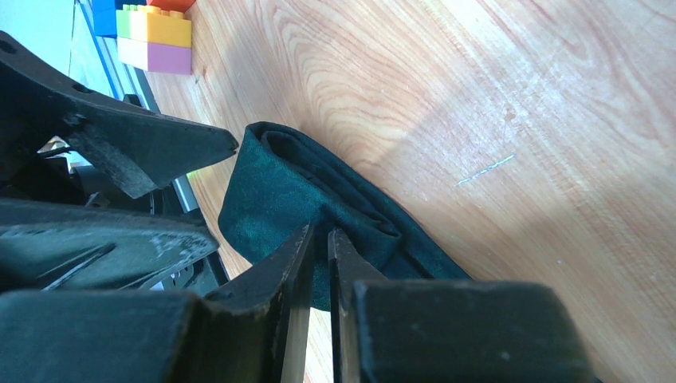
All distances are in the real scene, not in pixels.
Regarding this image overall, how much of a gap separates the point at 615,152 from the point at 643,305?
45 millimetres

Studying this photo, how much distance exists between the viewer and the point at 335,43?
0.528 ft

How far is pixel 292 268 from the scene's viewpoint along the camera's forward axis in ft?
0.311

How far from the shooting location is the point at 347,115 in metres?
0.163

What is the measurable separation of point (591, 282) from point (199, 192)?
263 mm

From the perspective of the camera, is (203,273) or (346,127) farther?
(203,273)

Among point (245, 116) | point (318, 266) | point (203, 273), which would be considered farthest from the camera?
point (203, 273)

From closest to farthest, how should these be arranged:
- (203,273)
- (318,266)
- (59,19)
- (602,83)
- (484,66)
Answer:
(602,83)
(484,66)
(318,266)
(203,273)
(59,19)

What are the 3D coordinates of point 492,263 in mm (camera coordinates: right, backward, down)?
(58, -126, 27)

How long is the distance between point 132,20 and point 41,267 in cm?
20.0

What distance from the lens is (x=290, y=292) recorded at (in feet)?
0.277

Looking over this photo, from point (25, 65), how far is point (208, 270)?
188mm

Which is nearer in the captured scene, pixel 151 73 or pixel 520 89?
pixel 520 89

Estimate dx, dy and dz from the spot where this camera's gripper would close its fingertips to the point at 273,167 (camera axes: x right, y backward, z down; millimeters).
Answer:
(-21, -3, -28)

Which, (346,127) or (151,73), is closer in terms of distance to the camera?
(346,127)

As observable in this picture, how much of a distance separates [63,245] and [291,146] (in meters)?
0.097

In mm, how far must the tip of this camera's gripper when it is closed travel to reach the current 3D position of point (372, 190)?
30

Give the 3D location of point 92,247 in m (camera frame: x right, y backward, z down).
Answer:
(-0.086, -0.121, 0.021)

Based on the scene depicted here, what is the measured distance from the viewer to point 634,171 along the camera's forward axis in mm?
95

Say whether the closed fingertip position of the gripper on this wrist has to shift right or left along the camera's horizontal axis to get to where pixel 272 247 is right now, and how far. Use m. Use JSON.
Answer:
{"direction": "left", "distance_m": 0.023}

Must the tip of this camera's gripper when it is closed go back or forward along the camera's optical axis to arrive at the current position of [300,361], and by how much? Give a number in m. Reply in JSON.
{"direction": "back", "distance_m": 0.042}

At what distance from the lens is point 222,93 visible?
0.776 ft

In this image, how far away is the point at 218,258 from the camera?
29.6 cm

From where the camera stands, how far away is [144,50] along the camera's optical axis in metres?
0.238

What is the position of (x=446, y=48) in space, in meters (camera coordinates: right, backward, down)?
(0.041, -0.125, -0.052)

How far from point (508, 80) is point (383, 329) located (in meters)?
0.109

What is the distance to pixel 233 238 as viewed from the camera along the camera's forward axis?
0.168m
